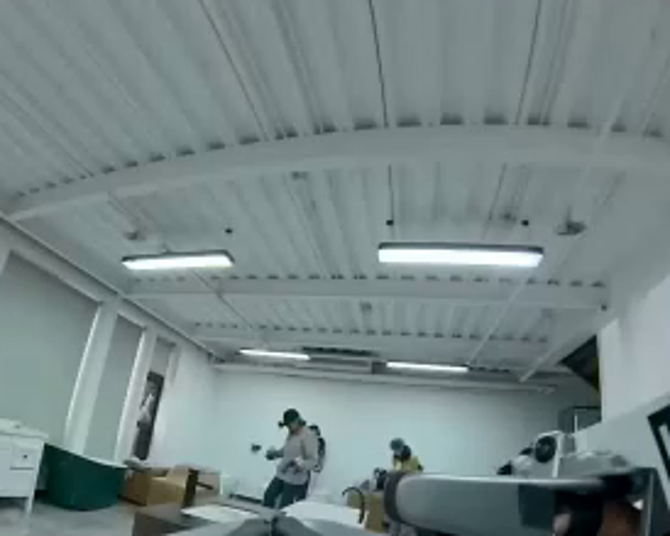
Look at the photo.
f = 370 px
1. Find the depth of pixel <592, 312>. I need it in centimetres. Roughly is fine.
366 centimetres
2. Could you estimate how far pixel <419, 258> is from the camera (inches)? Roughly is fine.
110 inches
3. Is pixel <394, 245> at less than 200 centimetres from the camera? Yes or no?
no
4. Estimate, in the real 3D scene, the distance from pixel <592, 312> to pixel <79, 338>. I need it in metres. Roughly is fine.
5.98 metres
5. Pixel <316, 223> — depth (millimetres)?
3179 millimetres
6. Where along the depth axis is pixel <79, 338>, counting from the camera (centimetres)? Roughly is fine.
390 centimetres
